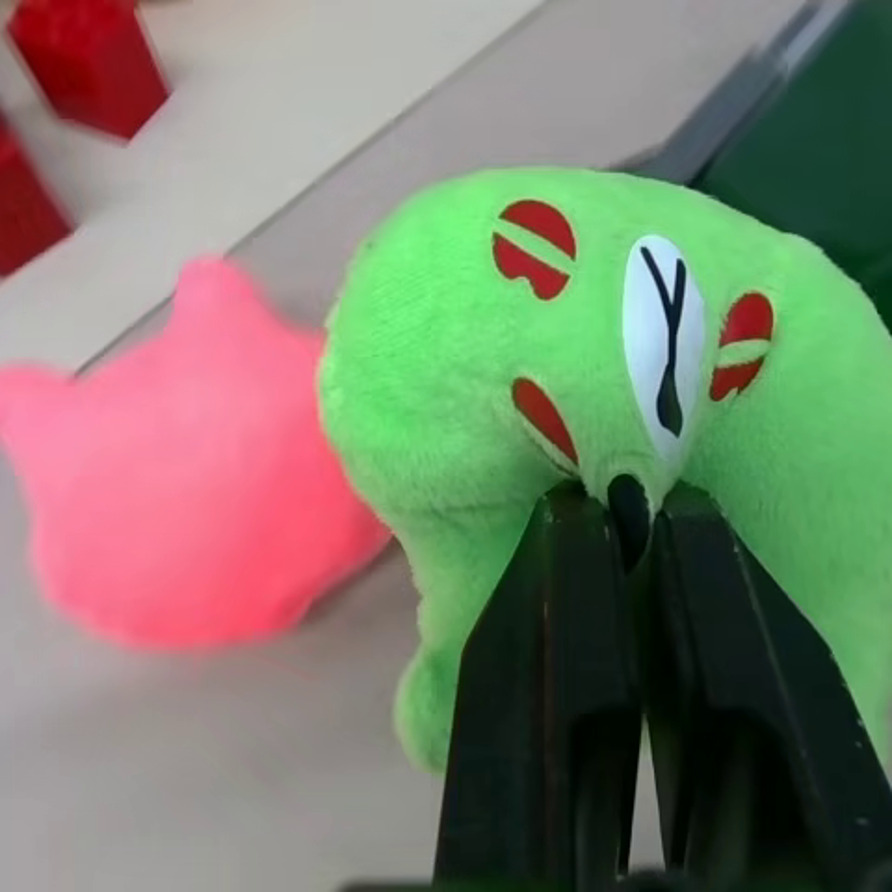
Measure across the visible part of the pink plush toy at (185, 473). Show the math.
Actual size ≈ 7.7 cm
Opposite edges: (135, 346), (250, 638)
Apparent size = √((250 - 135)² + (638 - 346)²) = 314 px
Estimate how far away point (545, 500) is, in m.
0.094
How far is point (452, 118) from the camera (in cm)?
29.5
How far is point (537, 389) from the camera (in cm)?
9.1
